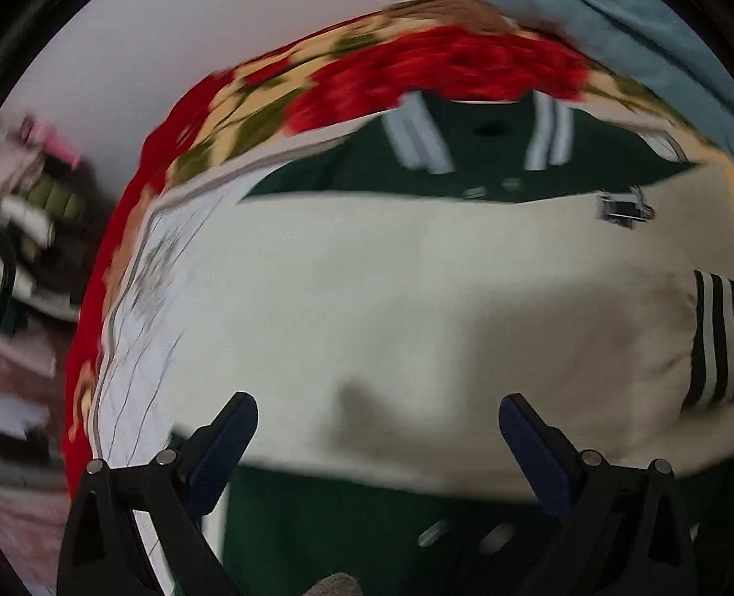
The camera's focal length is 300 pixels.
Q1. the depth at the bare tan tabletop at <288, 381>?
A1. bare tan tabletop not found

